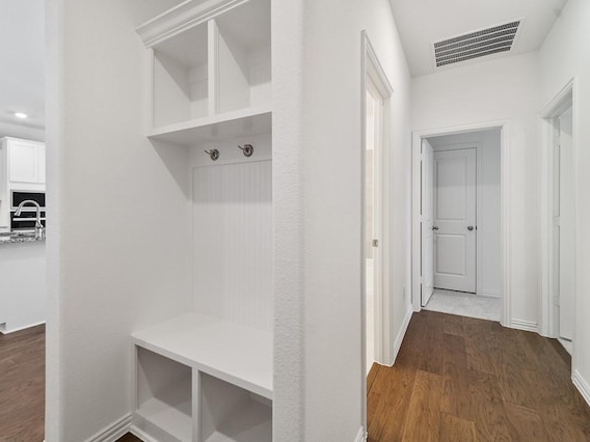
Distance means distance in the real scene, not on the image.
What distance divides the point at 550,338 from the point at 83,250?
3.75 metres

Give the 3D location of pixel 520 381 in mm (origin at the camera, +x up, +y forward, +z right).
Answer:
(-1114, 1990, 1564)

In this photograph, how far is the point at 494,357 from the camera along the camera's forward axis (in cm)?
231

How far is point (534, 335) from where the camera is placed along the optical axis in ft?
8.88

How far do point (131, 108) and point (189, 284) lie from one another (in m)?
1.13

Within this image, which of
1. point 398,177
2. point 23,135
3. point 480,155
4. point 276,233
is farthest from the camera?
point 23,135

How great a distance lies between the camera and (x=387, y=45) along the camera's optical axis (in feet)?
6.73

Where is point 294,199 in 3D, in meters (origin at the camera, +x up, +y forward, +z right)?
(0.07, 0.87, 0.00)

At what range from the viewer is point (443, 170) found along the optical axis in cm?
421

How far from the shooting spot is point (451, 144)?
412 cm

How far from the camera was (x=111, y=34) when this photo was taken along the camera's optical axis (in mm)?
1429

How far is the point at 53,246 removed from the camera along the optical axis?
1259 mm

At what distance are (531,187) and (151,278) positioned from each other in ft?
11.2

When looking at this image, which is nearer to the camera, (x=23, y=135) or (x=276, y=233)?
(x=276, y=233)

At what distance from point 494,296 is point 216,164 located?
4.10 metres

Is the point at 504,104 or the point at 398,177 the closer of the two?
the point at 398,177

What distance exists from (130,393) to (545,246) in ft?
11.5

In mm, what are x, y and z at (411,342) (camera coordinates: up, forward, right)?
(-1105, 2560, 1053)

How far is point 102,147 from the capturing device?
4.57 feet

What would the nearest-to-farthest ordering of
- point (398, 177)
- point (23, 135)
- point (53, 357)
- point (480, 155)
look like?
point (53, 357)
point (398, 177)
point (480, 155)
point (23, 135)

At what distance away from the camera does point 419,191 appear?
10.6 feet

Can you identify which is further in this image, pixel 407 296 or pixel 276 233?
pixel 407 296

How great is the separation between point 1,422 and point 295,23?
2.52m
